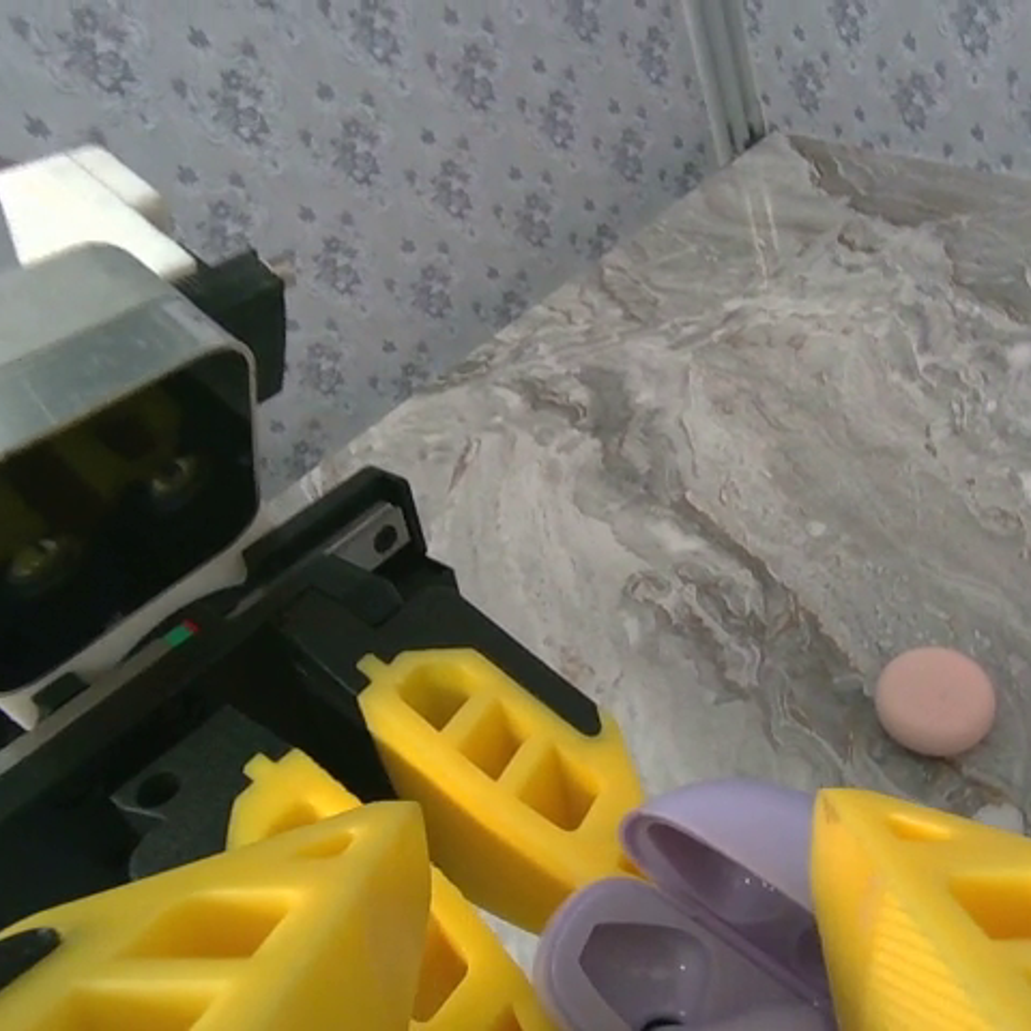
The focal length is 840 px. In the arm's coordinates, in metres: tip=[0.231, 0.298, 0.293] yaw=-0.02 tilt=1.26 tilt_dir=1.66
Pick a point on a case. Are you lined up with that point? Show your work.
Case: at (714, 939)
Going straight down, the gripper lands at: (667, 901)
Gap right in the picture: about 0.004 m
Gap up in the picture: about -0.003 m
Picture right, in the arm's axes = (cos(yaw), sin(yaw)) = (cos(-0.02), sin(-0.02)) = (1.000, -0.020)
Picture up, in the arm's axes = (-sin(yaw), cos(yaw)) = (0.020, 1.000)
Move = gap right * picture right + gap up * picture up = 0.004 * (1.000, -0.020) + (-0.003) * (0.020, 1.000) = (0.004, -0.003) m
Target = tip + move = (0.231, 0.298) + (0.004, -0.003) = (0.235, 0.295) m
Length of the move = sqrt(0.004^2 + (-0.003)^2) = 0.005 m
Lined up (within 0.02 m)? 0.005 < 0.02, so yes
